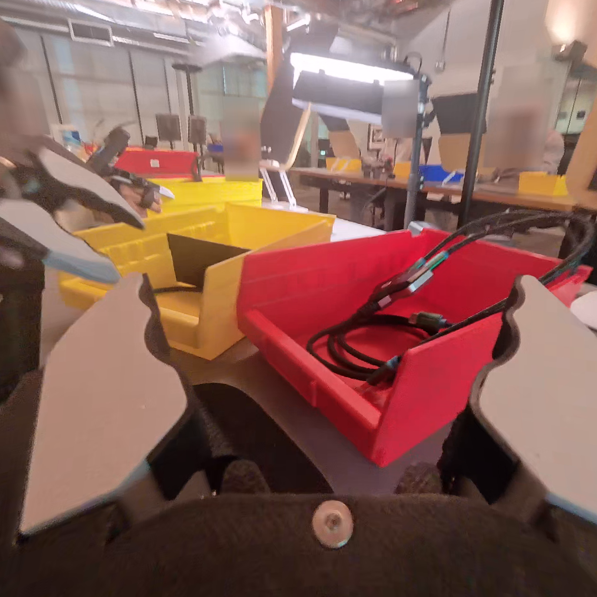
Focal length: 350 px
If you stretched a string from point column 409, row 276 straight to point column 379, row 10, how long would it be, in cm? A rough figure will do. About 589 centimetres
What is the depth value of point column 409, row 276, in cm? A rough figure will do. About 37 centimetres
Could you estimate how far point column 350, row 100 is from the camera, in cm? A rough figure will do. About 73 centimetres
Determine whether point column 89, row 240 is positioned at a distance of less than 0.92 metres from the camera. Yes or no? Yes
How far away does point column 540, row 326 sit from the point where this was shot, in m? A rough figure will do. About 0.09 metres
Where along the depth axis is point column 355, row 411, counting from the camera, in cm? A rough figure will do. About 22 centimetres
